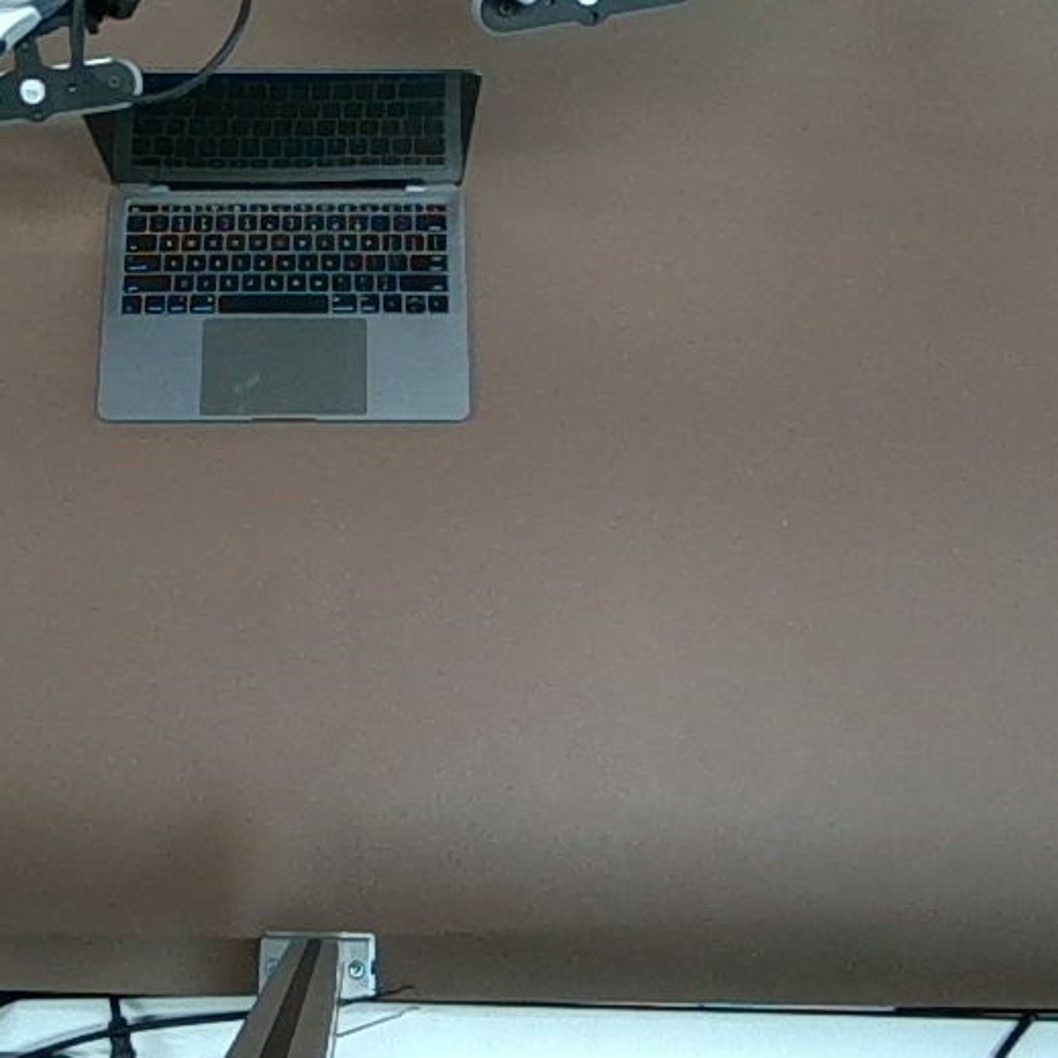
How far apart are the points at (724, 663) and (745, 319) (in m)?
0.290
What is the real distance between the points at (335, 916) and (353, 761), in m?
0.110
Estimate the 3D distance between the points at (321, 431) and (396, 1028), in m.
0.447
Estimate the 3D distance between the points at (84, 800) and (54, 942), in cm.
10.0
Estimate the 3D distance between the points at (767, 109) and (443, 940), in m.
0.751
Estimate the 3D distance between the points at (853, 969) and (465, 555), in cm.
40.4
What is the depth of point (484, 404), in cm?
109.5
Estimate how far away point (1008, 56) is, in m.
1.202
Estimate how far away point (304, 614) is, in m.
1.041
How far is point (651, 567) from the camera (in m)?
1.056
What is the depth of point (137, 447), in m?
1.086
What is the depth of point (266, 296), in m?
1.116
